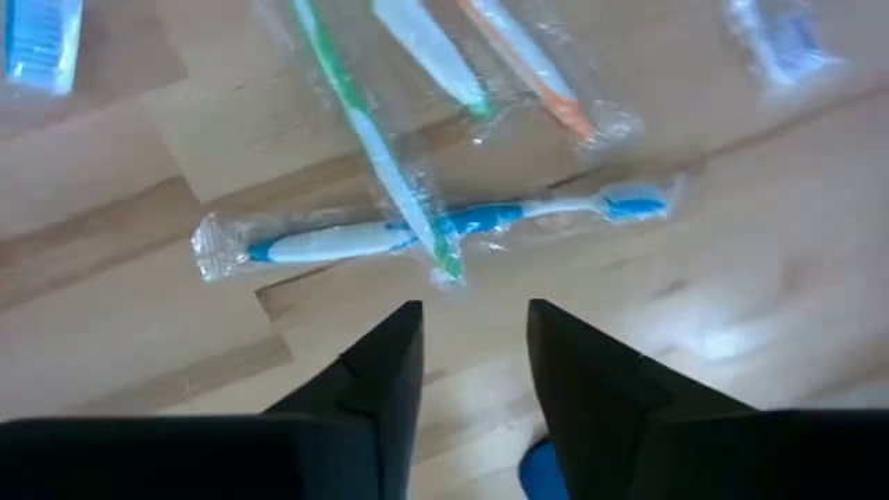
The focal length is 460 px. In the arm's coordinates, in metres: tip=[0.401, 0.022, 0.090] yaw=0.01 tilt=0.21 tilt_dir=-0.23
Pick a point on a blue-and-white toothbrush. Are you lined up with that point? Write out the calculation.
Blue-and-white toothbrush: at (341, 243)
Where the gripper would land: (425, 209)
Gap right in the image ~ -0.035 m
Gap up in the image ~ -0.015 m
Image right, in the arm's axes = (cos(yaw), sin(yaw)) = (cos(0.01), sin(0.01)) = (1.000, 0.010)
Image up, in the arm's axes = (-sin(yaw), cos(yaw)) = (-0.010, 1.000)
Move = gap right * image right + gap up * image up = -0.035 * (1.000, 0.010) + (-0.015) * (-0.010, 1.000) = (-0.035, -0.015) m
New position = tip + move = (0.401, 0.022) + (-0.035, -0.015) = (0.366, 0.007) m
Distance to move = sqrt((-0.035)**2 + (-0.015)**2) = 0.038 m
Lined up (within 0.02 m)? 0.038 >= 0.02, so no
